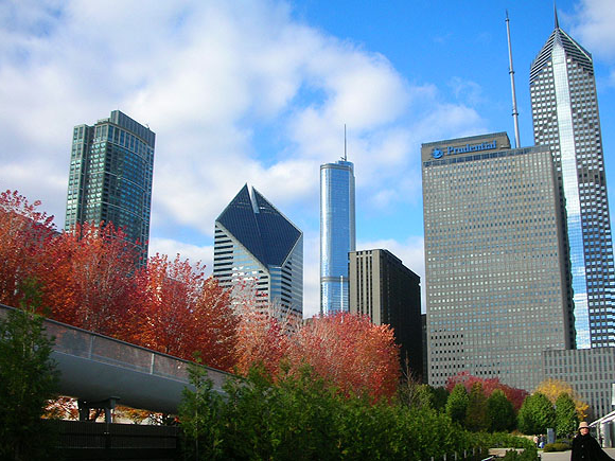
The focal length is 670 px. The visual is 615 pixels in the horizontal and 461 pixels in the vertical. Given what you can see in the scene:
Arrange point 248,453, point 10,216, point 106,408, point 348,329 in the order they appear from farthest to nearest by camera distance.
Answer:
point 348,329
point 10,216
point 106,408
point 248,453

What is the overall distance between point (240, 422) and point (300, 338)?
42.4 m

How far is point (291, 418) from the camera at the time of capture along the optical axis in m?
17.9

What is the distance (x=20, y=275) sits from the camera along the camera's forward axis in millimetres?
32607

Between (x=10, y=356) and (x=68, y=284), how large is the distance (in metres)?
23.9

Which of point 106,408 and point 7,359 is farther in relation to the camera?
point 106,408

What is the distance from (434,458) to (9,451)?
20807 mm

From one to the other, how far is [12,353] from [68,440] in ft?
11.6

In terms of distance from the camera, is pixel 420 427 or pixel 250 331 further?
pixel 250 331

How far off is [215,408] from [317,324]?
48.9m

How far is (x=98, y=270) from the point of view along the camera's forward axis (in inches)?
1557

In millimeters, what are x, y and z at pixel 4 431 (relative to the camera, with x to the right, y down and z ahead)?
(-5492, 3656, 12236)

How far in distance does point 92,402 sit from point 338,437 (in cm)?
765

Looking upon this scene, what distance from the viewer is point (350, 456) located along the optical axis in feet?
69.8

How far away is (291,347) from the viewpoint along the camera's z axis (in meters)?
55.1

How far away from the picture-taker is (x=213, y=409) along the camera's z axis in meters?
17.5

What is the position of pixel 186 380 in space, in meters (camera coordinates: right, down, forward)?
(-4.11, 5.10, 22.83)

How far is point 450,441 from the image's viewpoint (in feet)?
102

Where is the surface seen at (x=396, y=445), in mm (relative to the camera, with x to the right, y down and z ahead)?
(3133, 7618, 23818)

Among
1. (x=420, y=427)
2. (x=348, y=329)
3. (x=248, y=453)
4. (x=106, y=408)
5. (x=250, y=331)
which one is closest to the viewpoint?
(x=248, y=453)

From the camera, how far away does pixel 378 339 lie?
223ft

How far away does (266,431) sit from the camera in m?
17.7

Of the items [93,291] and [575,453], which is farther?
[93,291]
